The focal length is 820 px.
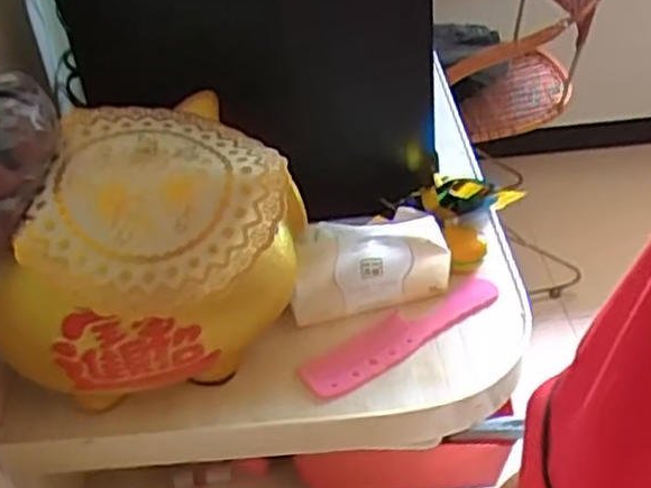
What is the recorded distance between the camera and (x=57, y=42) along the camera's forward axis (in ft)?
2.76

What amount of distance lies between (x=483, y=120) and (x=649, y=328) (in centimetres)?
151.0

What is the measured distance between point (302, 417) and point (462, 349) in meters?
0.15

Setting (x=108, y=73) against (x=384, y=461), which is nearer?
(x=384, y=461)

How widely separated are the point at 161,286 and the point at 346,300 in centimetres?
21.9

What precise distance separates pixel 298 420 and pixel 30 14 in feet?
1.56

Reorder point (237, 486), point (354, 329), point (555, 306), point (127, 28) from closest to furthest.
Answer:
point (354, 329), point (237, 486), point (127, 28), point (555, 306)

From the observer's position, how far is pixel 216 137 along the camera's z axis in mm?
614

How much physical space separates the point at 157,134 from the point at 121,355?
0.16m

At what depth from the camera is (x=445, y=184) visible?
83.4 centimetres

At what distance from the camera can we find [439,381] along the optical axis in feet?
2.21

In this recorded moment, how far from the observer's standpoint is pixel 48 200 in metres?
0.55

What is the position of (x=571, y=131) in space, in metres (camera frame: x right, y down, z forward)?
(0.671, -0.306, 2.269)

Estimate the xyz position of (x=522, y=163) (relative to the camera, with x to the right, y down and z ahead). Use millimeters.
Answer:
(526, -216, 2223)

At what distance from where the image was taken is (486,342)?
2.315ft

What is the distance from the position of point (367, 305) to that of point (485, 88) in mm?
1065

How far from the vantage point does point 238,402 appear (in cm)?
66.2

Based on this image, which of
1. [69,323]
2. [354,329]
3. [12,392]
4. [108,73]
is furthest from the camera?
[108,73]

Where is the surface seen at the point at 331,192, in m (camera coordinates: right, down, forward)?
(0.009, -0.074, 1.174)

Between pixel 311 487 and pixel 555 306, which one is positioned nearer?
pixel 311 487

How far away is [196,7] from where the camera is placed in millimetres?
945

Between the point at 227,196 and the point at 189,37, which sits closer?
the point at 227,196

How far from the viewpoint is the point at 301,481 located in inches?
31.81
